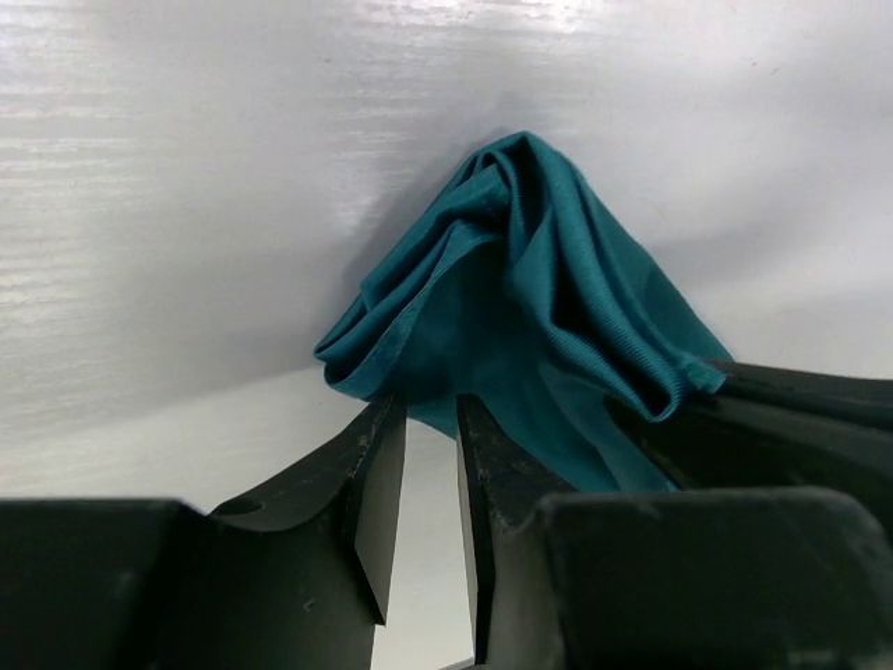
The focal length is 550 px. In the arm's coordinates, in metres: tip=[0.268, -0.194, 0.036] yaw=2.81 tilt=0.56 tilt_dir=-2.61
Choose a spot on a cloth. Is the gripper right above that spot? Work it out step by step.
Cloth: pixel (525, 254)
Going straight down, the gripper lands at: (418, 387)
Offset right in the image ≈ 0.023 m
Offset up in the image ≈ 0.042 m
Image right, in the arm's axes = (cos(yaw), sin(yaw)) = (cos(2.81), sin(2.81)) = (-0.946, 0.326)
Image up, in the arm's axes = (-sin(yaw), cos(yaw)) = (-0.326, -0.946)
Move = offset right × image right + offset up × image up = 0.023 × (-0.946, 0.326) + 0.042 × (-0.326, -0.946) = (-0.035, -0.032) m
Target = tip + move = (0.268, -0.194) + (-0.035, -0.032) = (0.233, -0.226) m
Distance to move = √((-0.035)² + (-0.032)²) = 0.047 m
Lined up (within 0.02 m)? 0.047 ≥ 0.02, so no
